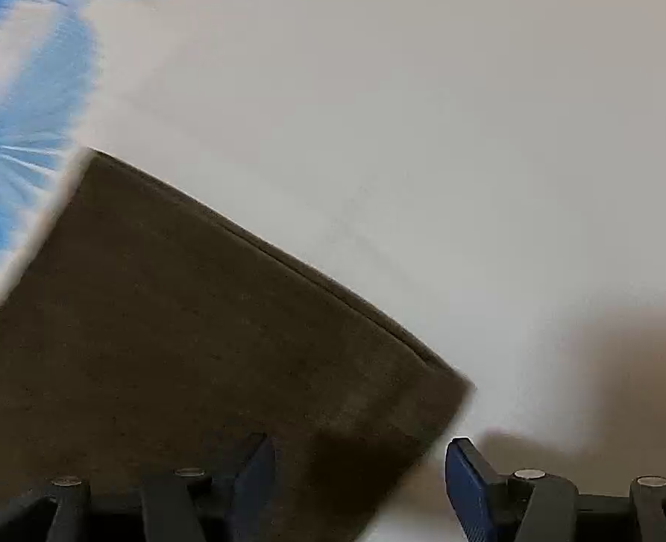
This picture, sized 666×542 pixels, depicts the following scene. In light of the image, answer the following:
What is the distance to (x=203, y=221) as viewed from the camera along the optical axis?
25.9 centimetres

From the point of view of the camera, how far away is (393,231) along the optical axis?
0.744ft

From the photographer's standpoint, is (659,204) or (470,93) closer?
(659,204)

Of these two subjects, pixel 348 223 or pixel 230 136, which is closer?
pixel 348 223

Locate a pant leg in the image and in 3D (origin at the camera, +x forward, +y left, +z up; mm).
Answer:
(188, 354), at (235, 63, -36)

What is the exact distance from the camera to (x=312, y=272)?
230 millimetres

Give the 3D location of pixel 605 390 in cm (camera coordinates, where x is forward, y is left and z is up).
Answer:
(17.4, -9.5, -4.1)

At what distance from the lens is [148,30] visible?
35.0cm

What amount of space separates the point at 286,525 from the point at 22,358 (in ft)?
0.585

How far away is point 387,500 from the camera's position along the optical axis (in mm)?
185

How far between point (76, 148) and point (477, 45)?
0.247 meters

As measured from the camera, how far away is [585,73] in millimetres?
225

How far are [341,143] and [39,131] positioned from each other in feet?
0.789

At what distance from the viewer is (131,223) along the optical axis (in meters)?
0.275

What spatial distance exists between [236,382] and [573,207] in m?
0.153

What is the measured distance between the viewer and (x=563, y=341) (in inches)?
7.33

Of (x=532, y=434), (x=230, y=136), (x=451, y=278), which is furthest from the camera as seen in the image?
(x=230, y=136)

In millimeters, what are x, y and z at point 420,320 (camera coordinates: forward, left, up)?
(207, -33, -19)
